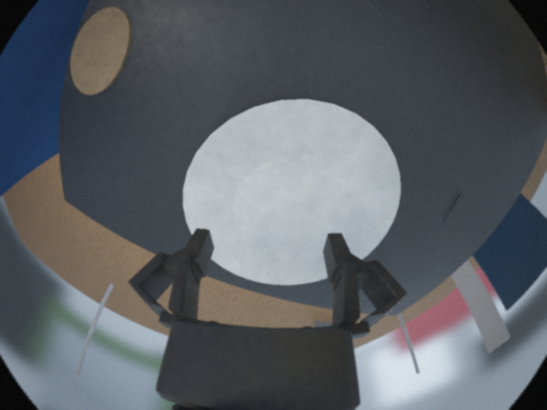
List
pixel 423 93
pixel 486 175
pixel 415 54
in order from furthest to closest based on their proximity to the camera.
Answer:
pixel 486 175 → pixel 423 93 → pixel 415 54

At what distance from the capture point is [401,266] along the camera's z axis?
294 millimetres

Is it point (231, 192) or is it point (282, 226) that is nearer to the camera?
point (231, 192)

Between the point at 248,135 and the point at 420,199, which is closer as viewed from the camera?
the point at 248,135

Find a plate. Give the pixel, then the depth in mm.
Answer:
[291, 189], 196 mm

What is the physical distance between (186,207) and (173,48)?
161 millimetres

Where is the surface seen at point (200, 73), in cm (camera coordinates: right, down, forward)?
(-6.3, -11.4, 13.2)

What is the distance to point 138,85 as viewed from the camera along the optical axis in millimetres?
130

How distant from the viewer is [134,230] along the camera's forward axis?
9.14 inches

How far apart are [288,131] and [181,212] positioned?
0.154 m

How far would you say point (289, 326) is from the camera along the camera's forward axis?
2335mm

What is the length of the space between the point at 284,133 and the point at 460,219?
353 mm

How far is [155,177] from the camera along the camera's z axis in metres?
0.187

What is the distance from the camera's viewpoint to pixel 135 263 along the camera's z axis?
5.043 feet

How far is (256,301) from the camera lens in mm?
1860

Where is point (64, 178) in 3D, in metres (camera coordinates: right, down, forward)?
(-0.332, -0.041, 0.176)

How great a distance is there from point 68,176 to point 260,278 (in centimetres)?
34.3

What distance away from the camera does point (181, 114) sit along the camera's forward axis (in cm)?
15.2
